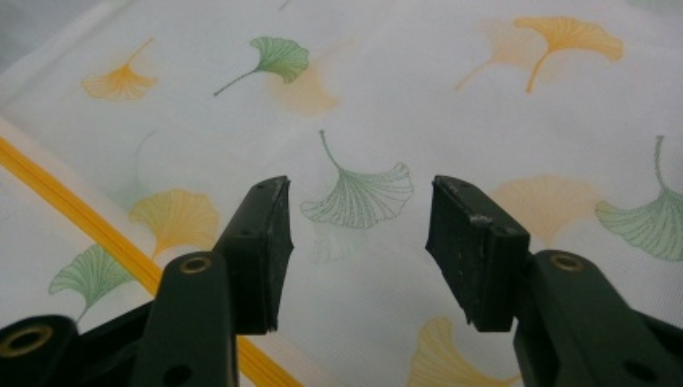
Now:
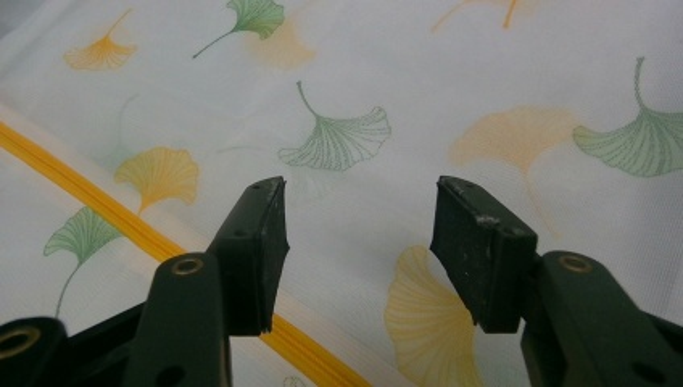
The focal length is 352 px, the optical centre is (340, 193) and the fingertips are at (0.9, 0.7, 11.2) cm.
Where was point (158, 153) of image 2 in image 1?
[176, 195]
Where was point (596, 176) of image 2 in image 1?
[620, 255]
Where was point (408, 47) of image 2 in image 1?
[432, 103]
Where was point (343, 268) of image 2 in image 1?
[365, 334]
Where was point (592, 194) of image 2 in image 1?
[615, 273]
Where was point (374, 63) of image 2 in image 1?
[398, 117]
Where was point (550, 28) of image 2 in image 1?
[571, 97]
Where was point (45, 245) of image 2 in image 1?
[51, 283]
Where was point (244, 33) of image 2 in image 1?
[267, 74]
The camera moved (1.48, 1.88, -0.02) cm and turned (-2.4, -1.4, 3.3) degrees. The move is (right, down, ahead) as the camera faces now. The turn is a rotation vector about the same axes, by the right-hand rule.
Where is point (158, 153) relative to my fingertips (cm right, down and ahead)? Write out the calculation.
In image 1: (176, 195)
Lens distortion: small
Without the rotation = (176, 195) rotated by (2.4, 1.4, -3.3) degrees = (186, 189)
Parallax in y = 189 − 153 = 36 px
Pixels from centre = 189 − 193 = -4 px
Depth = (focal length × move down − pixels from centre × move ahead) / parallax = (352 × 1.88 − (-4) × (-0.02)) / 36 = (661.76 − 0.08) / 36 = 661.68 / 36 = 18.4 cm
Right of the camera = (x − centre x) × depth / focal length = (158 − 340) × 18.4 / 352 = -9.5 cm
Down from the camera = (y − centre y) × depth / focal length = (153 − 193) × 18.4 / 352 = -2.1 cm
Offset = (right, down, depth) − fingertips = (-9.5, -2.1, 18.4) − (0.9, 0.7, 11.2) = (-10.4, -2.8, 7.2) cm
Is that point where the fingertips would close? no
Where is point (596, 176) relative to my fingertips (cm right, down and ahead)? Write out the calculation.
In image 1: (620, 255)
Lens distortion: small
Without the rotation = (620, 255) rotated by (2.4, 1.4, -3.3) degrees = (635, 224)
Parallax in y = 224 − 176 = 48 px
Pixels from centre = 224 − 193 = 31 px
Depth = (focal length × move down − pixels from centre × move ahead) / parallax = (352 × 1.88 − 31 × (-0.02)) / 48 = (661.76 − (-0.62)) / 48 = 662.38 / 48 = 13.8 cm
Right of the camera ≈ 10.2 cm
Down from the camera ≈ -0.7 cm
Offset = (right, down, depth) − fingertips = (10.2, -0.7, 13.8) − (0.9, 0.7, 11.2) = (9.3, -1.4, 2.6) cm
Is that point where the fingertips would close? no
